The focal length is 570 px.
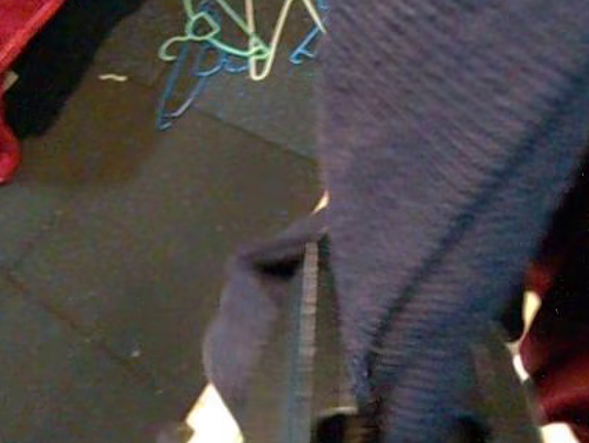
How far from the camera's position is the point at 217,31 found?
1.24 m

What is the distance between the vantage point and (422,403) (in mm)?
64

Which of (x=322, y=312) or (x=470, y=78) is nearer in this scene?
(x=470, y=78)

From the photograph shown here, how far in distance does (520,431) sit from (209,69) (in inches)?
47.30

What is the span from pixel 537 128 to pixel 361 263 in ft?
0.08

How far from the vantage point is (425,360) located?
0.203ft

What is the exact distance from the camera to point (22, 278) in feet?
3.64

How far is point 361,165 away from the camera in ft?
0.21

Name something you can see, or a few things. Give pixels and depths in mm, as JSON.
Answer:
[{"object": "navy knit fabric", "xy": [485, 62], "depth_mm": 53}]

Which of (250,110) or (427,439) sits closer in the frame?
(427,439)

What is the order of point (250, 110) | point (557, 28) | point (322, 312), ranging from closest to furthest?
point (557, 28) → point (322, 312) → point (250, 110)

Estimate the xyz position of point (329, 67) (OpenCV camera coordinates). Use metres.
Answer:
(0.004, -0.018, 0.064)

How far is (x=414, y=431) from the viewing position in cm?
6.5

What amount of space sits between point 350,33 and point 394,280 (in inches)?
1.08

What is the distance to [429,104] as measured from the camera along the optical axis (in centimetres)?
5.6

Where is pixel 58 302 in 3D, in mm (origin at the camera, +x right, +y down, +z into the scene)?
(-426, 144, 1059)

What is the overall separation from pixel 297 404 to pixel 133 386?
0.95 metres

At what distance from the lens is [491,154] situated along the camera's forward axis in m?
0.05
